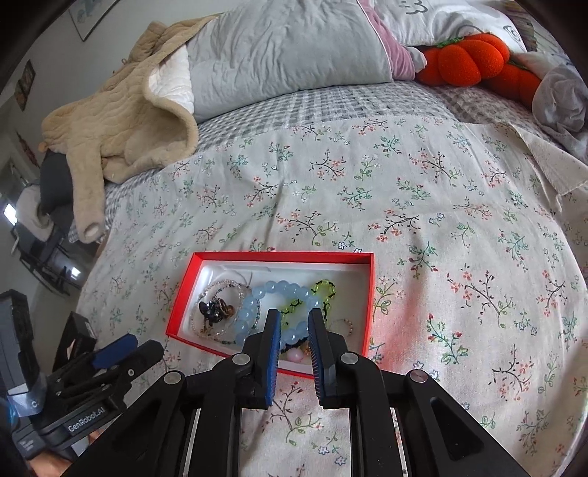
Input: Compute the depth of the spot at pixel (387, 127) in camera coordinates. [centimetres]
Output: The range from the camera to the spot at pixel (387, 127) is 29.2 centimetres.
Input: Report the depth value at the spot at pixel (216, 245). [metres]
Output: In this image, the depth of the spot at pixel (216, 245) is roughly 0.301 metres.
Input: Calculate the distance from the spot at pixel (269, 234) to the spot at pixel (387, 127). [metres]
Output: The real-world distance between the spot at pixel (269, 234) and the spot at pixel (387, 127) is approximately 0.251 metres.
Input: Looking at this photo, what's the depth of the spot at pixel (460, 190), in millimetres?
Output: The estimated depth of the spot at pixel (460, 190) from the camera is 240 millimetres.
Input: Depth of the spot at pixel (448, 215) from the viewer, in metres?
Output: Along the camera's viewing axis, the spot at pixel (448, 215) is 0.214 metres out.
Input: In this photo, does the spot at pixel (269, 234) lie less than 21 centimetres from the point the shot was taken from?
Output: no
